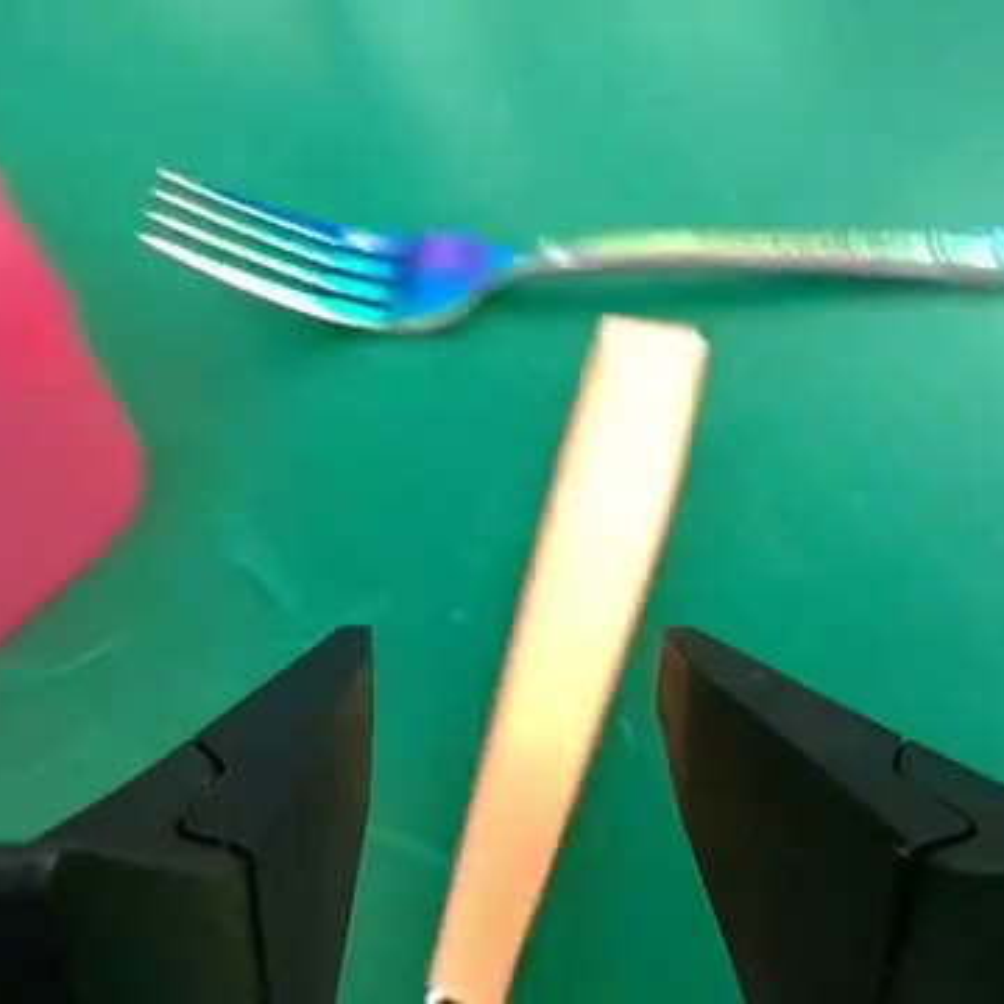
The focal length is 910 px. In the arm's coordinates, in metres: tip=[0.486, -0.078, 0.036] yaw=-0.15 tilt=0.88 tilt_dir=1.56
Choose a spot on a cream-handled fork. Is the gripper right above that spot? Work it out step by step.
Cream-handled fork: at (561, 628)
Spot straight below the gripper: (536, 737)
Gap right in the picture: about 0.006 m
Gap up in the picture: about 0.017 m
Picture right, in the arm's axes = (cos(yaw), sin(yaw)) = (cos(-0.15), sin(-0.15)) = (0.989, -0.149)
Picture up, in the arm's axes = (-sin(yaw), cos(yaw)) = (0.149, 0.989)
Move = gap right * picture right + gap up * picture up = 0.006 * (0.989, -0.149) + 0.017 * (0.149, 0.989) = (0.008, 0.016) m
New position = tip + move = (0.486, -0.078) + (0.008, 0.016) = (0.494, -0.062) m
Distance to move = sqrt(0.008^2 + 0.016^2) = 0.018 m
Lined up (within 0.02 m)? 0.018 < 0.02, so yes
